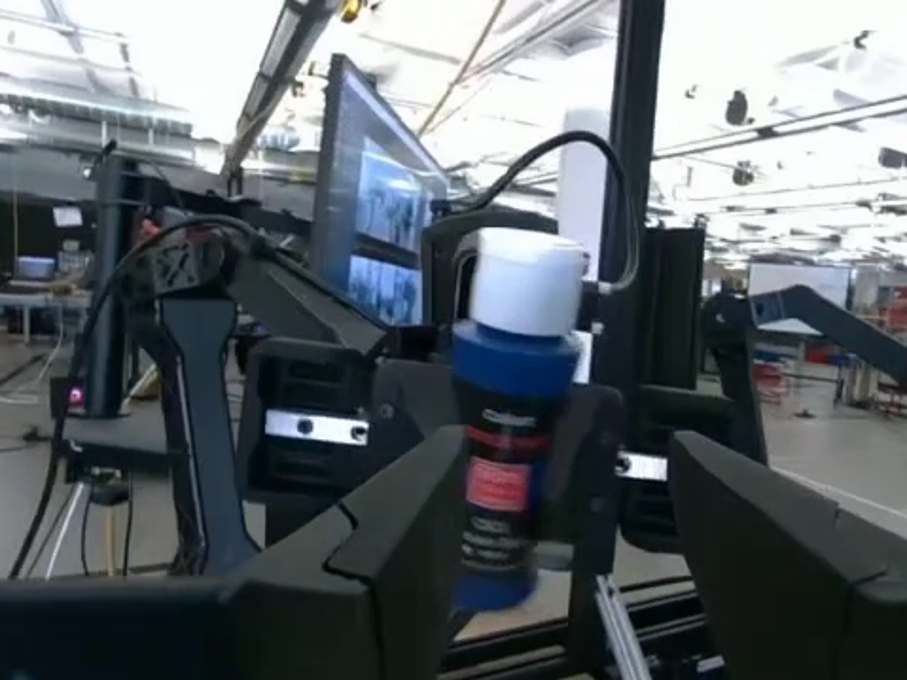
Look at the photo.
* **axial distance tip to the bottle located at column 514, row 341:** 1.5 in.
